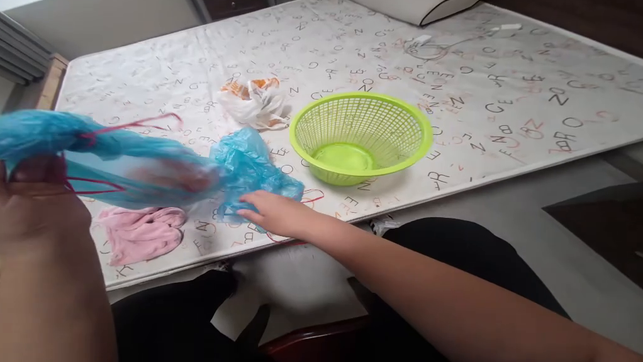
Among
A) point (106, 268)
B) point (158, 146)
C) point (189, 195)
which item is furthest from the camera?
point (106, 268)

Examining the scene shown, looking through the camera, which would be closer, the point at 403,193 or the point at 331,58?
the point at 403,193

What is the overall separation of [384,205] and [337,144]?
26.0 centimetres

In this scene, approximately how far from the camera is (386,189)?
0.58 meters

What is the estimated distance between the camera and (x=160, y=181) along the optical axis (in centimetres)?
32.6

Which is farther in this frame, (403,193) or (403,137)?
(403,193)

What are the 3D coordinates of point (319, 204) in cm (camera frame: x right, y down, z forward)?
(-0.8, 8.1, 54.7)

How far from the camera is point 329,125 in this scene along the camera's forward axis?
51.6cm

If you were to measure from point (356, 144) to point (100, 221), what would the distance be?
2.519ft

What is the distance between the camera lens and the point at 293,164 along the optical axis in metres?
0.58

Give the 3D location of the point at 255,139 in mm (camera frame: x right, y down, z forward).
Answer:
(-176, -148, 491)

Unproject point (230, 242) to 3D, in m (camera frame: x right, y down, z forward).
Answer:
(-0.234, 0.212, 0.488)

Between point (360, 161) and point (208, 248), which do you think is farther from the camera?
point (360, 161)

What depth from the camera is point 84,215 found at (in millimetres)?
185

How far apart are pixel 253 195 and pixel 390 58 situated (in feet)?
2.94

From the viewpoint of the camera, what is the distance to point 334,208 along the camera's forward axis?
54.3 cm

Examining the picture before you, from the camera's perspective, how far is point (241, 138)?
48.2 centimetres

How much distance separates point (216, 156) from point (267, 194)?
10.78 inches

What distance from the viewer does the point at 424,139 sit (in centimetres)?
38.1

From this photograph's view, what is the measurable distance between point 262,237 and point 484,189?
128.5 cm

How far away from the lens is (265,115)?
1.989ft

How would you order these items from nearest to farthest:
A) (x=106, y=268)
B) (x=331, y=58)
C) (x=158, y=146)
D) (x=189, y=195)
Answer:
(x=158, y=146) < (x=189, y=195) < (x=106, y=268) < (x=331, y=58)

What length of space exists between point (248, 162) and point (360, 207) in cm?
33.3
